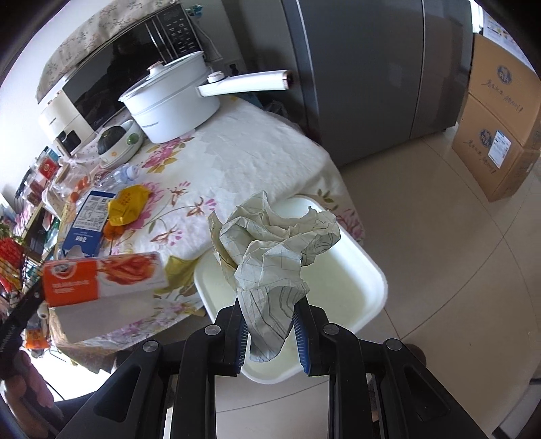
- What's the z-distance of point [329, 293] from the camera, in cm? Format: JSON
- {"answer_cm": 39.1}
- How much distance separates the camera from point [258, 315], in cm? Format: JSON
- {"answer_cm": 8.3}
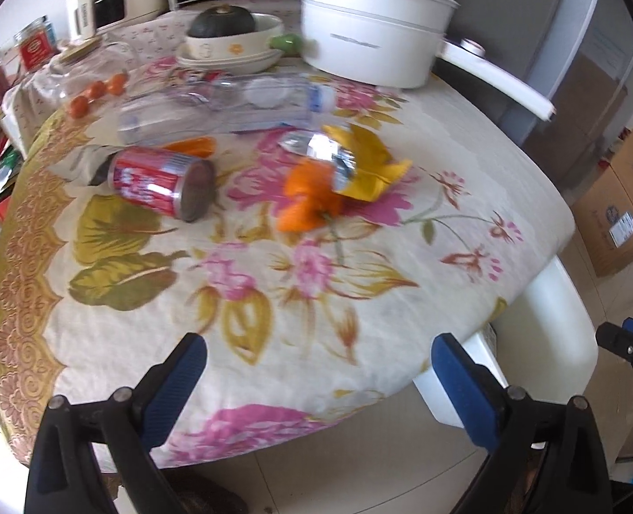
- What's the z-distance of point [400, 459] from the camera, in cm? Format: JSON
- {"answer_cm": 37.4}
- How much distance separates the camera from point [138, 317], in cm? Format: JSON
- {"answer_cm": 16.1}
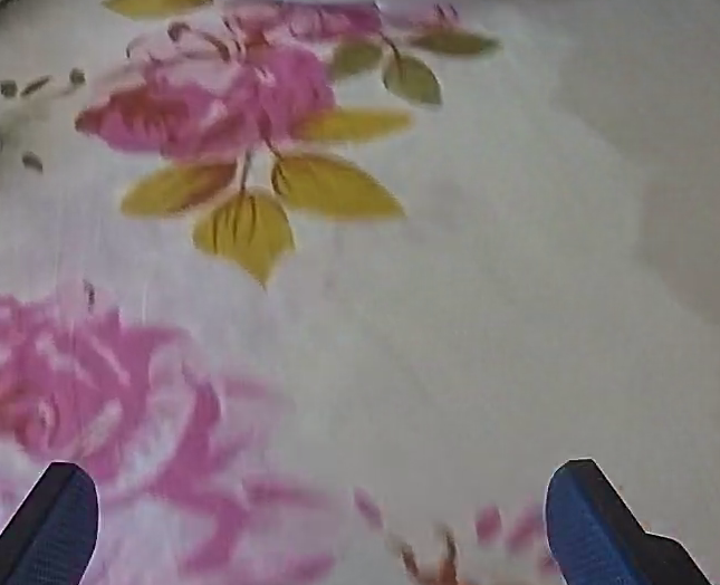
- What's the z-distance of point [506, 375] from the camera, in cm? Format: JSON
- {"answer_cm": 17.3}
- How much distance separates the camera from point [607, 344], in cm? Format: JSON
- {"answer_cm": 17.2}
